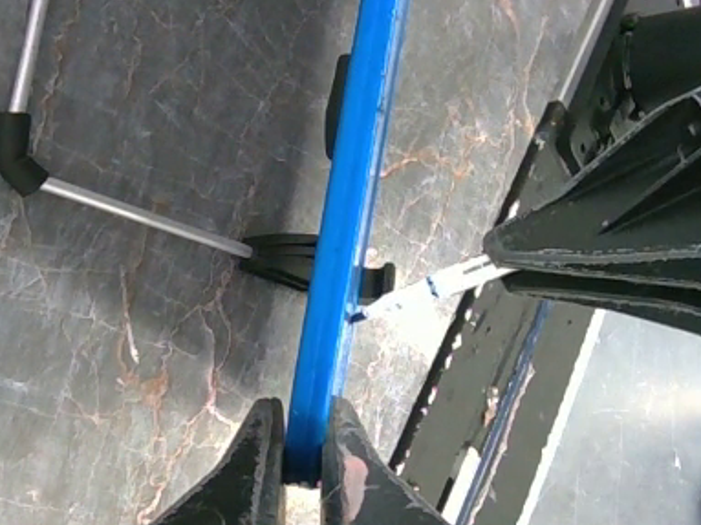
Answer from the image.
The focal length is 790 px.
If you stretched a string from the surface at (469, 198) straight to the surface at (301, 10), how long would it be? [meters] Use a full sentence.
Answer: Between the surface at (469, 198) and the surface at (301, 10), the distance is 0.141 meters.
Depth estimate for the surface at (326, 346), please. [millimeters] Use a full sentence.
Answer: From the lens, the surface at (326, 346) is about 115 millimeters away.
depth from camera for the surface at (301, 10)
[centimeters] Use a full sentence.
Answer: From the lens, the surface at (301, 10) is about 33.2 centimeters away.
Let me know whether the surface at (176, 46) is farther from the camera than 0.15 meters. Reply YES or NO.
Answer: YES
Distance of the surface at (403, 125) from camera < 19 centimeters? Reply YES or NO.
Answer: NO
